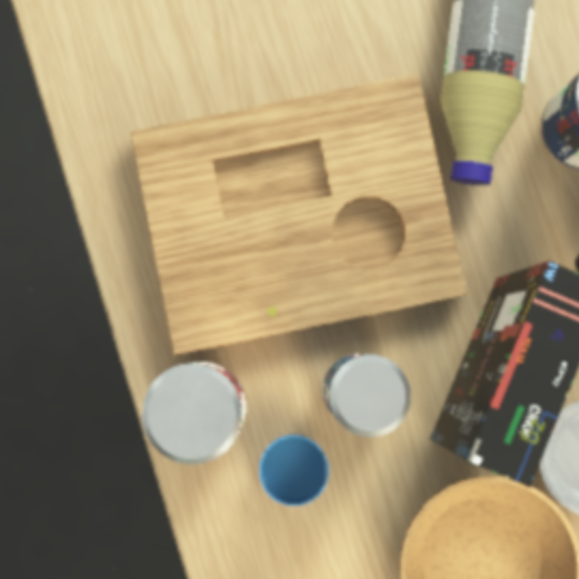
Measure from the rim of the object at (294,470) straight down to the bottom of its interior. 25 mm
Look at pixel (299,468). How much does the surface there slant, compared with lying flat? 0°
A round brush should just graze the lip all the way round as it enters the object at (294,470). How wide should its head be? 48 mm
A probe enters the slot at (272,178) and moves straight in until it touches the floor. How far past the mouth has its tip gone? 13 mm
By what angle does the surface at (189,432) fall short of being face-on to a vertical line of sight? 0°
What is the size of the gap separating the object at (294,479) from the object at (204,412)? 24 mm
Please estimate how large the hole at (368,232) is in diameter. 55 mm
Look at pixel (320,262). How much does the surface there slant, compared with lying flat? 0°
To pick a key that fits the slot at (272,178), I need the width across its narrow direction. 44 mm
